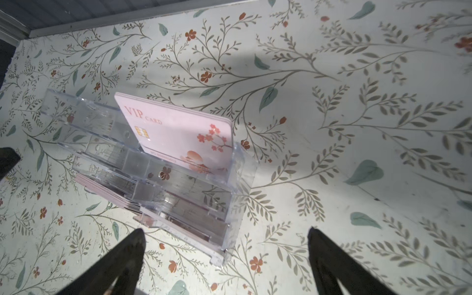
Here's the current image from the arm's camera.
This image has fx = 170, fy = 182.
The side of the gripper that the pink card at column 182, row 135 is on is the left.
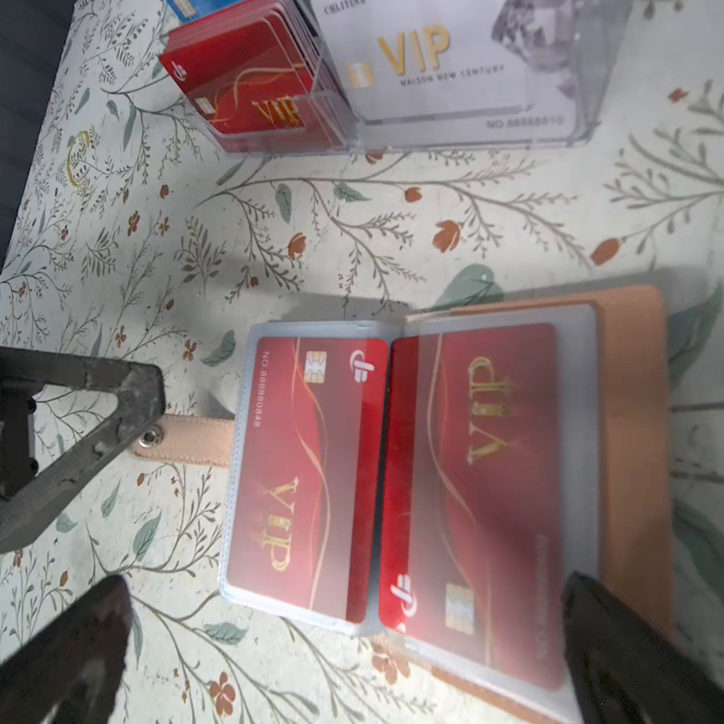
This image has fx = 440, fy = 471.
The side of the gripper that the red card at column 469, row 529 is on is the right.
